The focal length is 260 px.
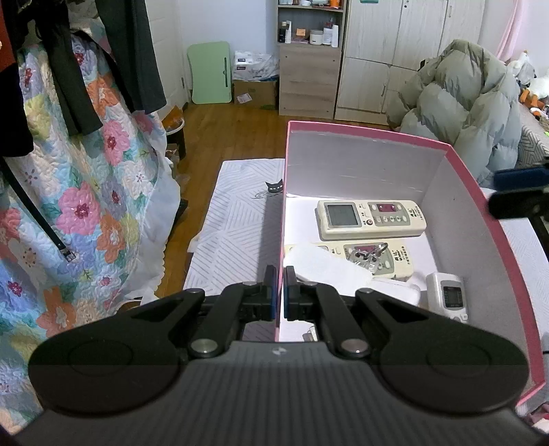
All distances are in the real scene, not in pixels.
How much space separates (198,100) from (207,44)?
57.1 cm

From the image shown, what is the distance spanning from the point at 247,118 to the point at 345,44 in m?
0.970

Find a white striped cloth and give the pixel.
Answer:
(236, 233)

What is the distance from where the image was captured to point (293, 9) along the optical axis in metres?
1.475

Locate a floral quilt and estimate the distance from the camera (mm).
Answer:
(85, 206), 558 mm

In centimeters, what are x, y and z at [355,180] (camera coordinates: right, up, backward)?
(9.7, 4.1, -30.8)

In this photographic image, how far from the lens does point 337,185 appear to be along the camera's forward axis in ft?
1.041

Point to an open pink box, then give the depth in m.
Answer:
(474, 192), 0.210 m

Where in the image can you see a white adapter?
(397, 290)

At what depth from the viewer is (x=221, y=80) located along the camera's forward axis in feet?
6.682

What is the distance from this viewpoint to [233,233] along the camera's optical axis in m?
0.291

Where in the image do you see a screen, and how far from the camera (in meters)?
(447, 296), 0.198 meters

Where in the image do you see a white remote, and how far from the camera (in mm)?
(326, 266), 239 mm

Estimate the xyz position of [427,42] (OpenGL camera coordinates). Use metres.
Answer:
(1.129, 1.285, -1.357)

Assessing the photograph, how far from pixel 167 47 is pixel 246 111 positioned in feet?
2.897

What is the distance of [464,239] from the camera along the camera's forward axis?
222 millimetres

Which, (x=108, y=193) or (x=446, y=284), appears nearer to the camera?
(x=446, y=284)

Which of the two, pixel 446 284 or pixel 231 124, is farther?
pixel 231 124

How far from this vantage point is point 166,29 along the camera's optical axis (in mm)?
1463

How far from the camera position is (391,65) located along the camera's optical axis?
1560mm

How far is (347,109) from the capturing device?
190.4cm

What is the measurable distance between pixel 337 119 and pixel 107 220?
72.93 inches

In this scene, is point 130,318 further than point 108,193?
No
